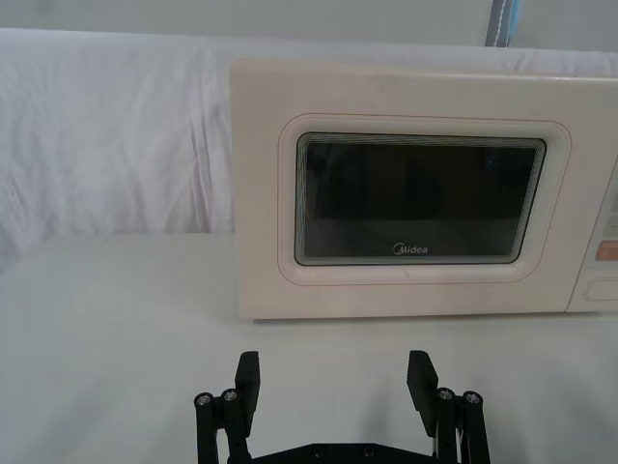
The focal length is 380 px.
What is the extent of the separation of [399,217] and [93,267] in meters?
0.40

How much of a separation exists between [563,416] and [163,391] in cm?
32.3

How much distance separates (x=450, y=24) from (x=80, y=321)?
88.9 centimetres

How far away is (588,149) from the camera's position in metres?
0.34

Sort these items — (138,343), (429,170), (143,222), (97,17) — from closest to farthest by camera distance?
(429,170)
(138,343)
(143,222)
(97,17)

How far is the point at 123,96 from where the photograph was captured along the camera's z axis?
595 mm

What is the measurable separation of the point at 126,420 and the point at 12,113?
0.55 metres

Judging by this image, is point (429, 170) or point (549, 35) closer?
point (429, 170)

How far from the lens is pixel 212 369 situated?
1.115 ft

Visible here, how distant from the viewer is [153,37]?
1.901 ft

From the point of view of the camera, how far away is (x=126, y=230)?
0.67m

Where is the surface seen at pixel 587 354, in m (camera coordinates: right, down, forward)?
(0.266, 0.117, 0.366)

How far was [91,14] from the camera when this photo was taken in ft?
2.53

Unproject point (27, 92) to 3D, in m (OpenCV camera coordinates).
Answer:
(-0.434, -0.215, 0.579)

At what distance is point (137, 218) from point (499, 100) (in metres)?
0.58

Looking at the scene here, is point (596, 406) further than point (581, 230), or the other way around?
point (581, 230)

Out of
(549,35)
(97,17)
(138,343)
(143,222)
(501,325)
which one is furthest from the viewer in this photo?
(549,35)

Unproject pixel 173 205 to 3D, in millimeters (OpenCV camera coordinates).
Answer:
(-239, -47, 661)

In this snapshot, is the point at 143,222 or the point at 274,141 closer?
the point at 274,141

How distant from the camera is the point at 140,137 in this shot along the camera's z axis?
61.8 cm

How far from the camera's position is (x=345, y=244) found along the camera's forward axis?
36.0 cm

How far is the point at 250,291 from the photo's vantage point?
36.0cm

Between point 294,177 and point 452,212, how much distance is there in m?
0.15
